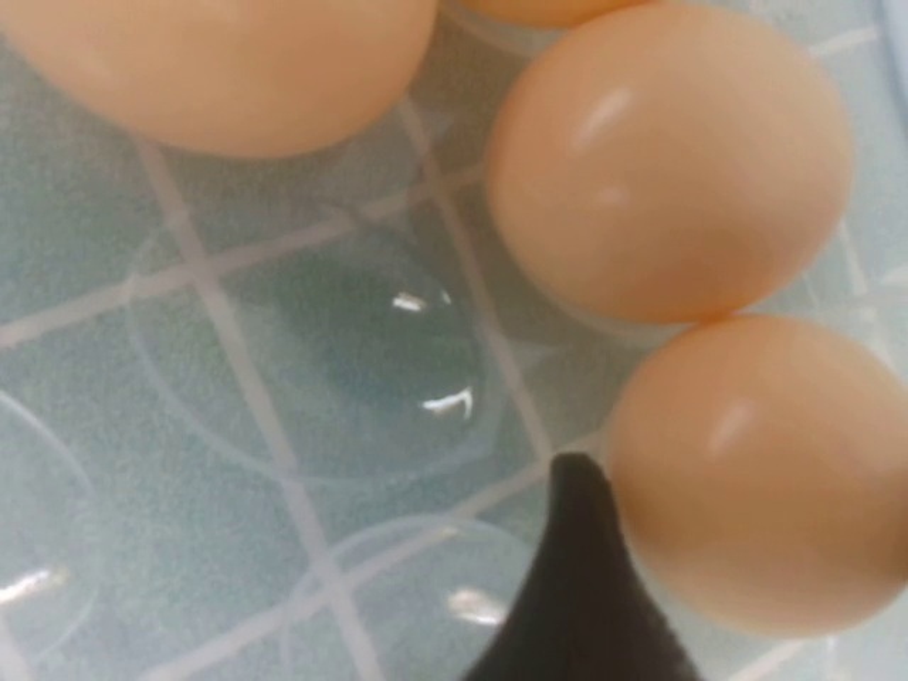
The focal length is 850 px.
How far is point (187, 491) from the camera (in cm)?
11.8
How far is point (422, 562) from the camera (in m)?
0.131
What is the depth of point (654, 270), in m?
0.115
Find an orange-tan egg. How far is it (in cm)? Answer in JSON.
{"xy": [758, 454], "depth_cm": 10.9}
